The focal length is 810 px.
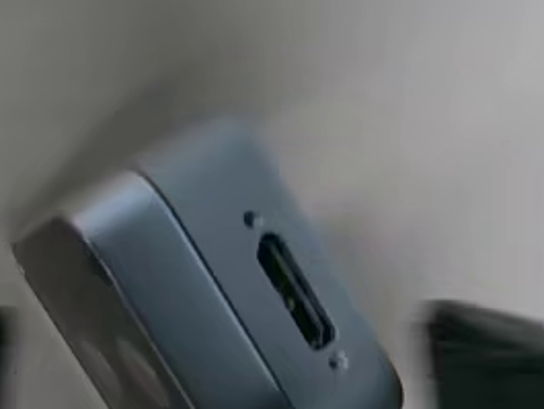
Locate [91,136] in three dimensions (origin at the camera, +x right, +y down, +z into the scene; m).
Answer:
(-0.027, -0.010, 0.121)

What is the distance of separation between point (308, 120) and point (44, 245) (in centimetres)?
5.7

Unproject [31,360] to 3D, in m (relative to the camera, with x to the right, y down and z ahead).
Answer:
(-0.033, 0.022, 0.108)

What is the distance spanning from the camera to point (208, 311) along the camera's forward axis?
0.093m

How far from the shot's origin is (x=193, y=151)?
0.097 m

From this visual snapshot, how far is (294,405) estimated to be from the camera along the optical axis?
96 mm

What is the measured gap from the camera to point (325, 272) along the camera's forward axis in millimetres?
101

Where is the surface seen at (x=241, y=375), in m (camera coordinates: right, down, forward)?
(-0.004, 0.020, 0.094)

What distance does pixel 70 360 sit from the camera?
0.110 metres

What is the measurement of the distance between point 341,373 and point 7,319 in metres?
0.046

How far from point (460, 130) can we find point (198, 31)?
55 mm

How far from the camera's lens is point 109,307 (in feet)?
0.308

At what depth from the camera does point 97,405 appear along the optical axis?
4.24 inches

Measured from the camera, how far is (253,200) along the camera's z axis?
3.88 inches

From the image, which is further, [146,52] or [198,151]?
[146,52]

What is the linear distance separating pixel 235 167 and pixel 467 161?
0.071m

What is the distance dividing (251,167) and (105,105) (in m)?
0.034

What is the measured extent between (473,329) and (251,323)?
0.025 m

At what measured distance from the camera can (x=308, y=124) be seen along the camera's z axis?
141 millimetres
